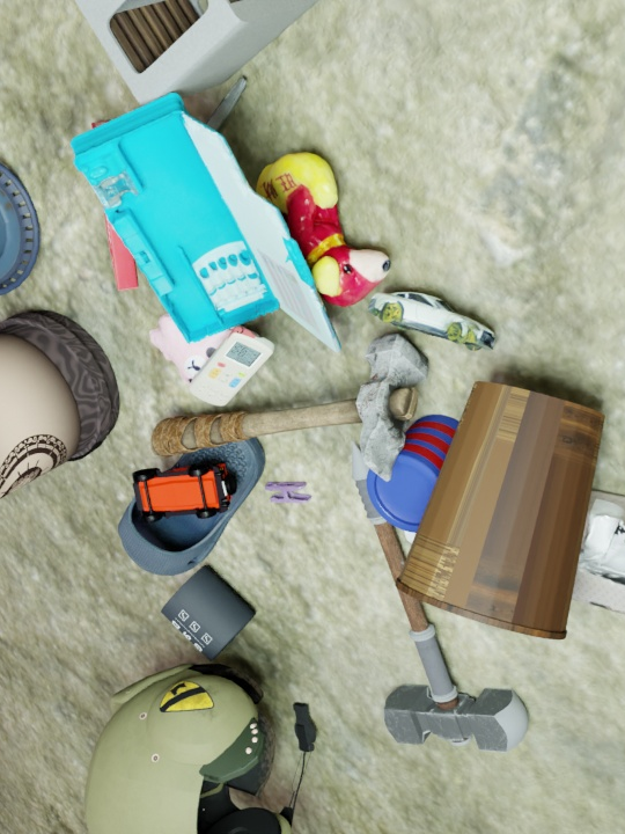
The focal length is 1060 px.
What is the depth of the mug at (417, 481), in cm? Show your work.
Opposite edges: (443, 415), (400, 530)
Real size parallel to the image plane ~ 10.6 cm
Size in the image = sqrt((443 - 400)**2 + (530 - 415)**2) = 123 px
Depth = focal length * real size / size in the image = 1060 * 10.6 / 123 = 91.3 cm
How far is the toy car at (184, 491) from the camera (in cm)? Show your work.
Opposite edges: (135, 496), (235, 486)
Real size parallel to the image plane ~ 9.8 cm
Size in the image = sqrt((235 - 135)**2 + (496 - 486)**2) = 100 px
Depth = focal length * real size / size in the image = 1060 * 9.8 / 100 = 103.9 cm
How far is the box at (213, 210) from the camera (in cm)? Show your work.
Opposite edges: (174, 92), (334, 351)
Real size parallel to the image plane ~ 24.4 cm
Size in the image = sqrt((334 - 174)**2 + (351 - 92)**2) = 304 px
Depth = focal length * real size / size in the image = 1060 * 24.4 / 304 = 85.1 cm
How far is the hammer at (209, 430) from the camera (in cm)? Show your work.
Opposite edges: (156, 455), (422, 353)
Real size parallel to the image plane ~ 25.7 cm
Size in the image = sqrt((422 - 156)**2 + (455 - 353)**2) = 285 px
Depth = focal length * real size / size in the image = 1060 * 25.7 / 285 = 95.6 cm
